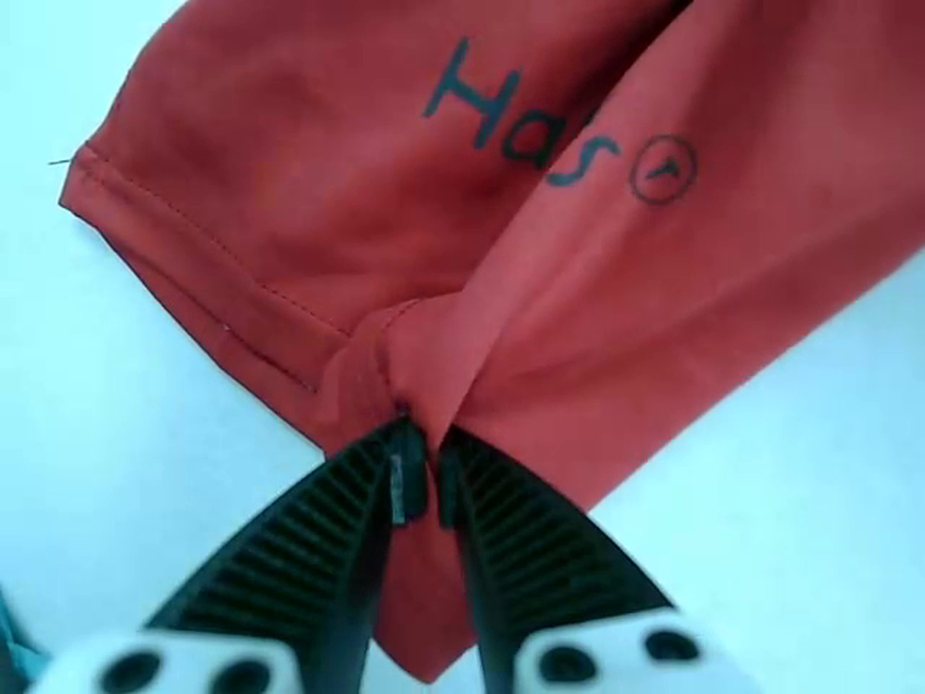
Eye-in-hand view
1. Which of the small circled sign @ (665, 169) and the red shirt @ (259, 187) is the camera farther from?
red shirt
